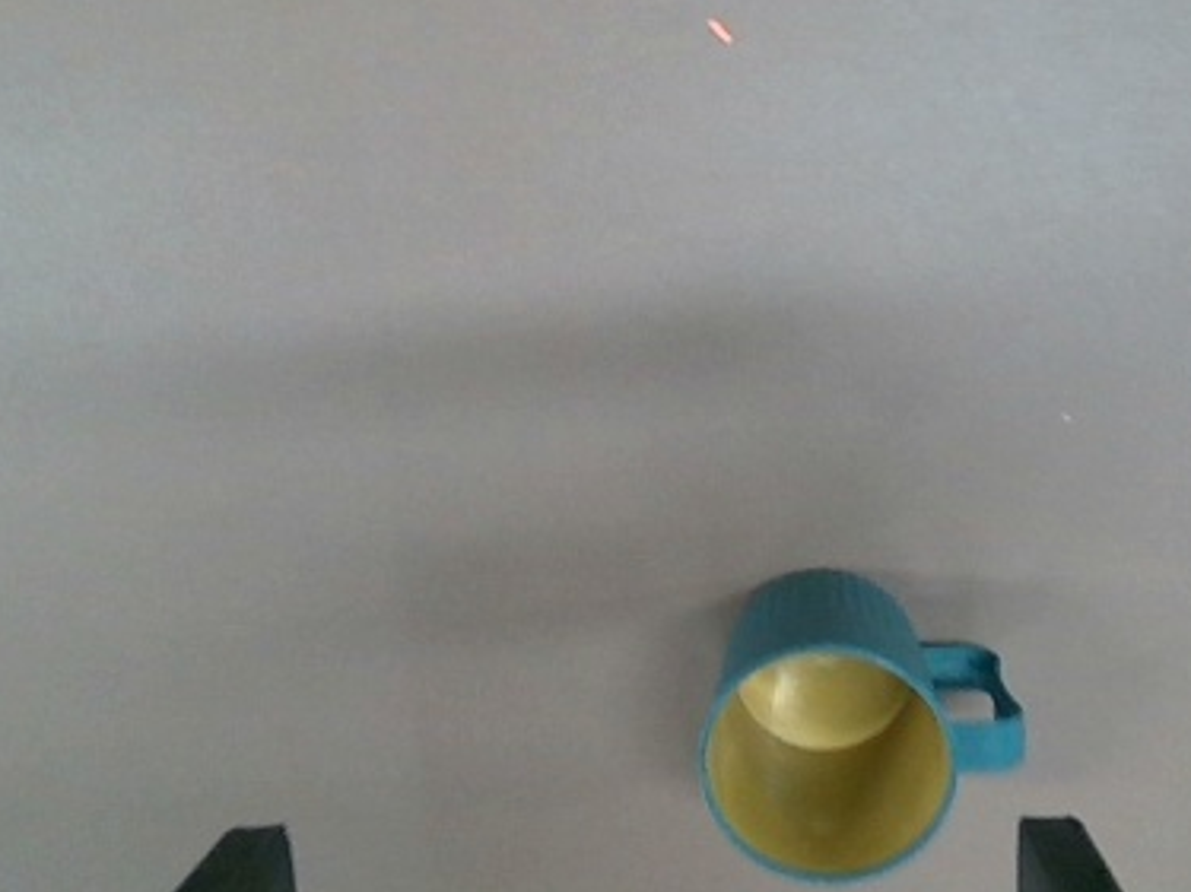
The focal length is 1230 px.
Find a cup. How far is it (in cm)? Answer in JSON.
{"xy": [840, 753], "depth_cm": 47.9}
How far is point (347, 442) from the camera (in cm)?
48.5
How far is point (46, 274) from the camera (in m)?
0.483
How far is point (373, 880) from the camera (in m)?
0.512
